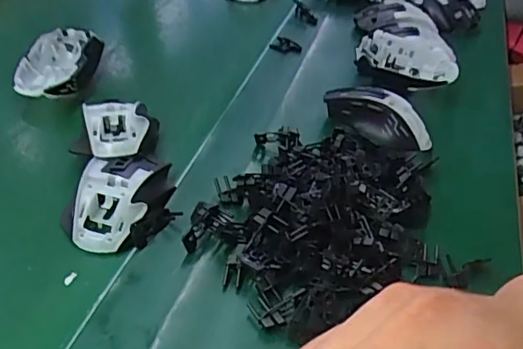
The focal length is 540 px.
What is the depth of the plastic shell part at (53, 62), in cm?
58.6
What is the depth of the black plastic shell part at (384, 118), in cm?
54.0
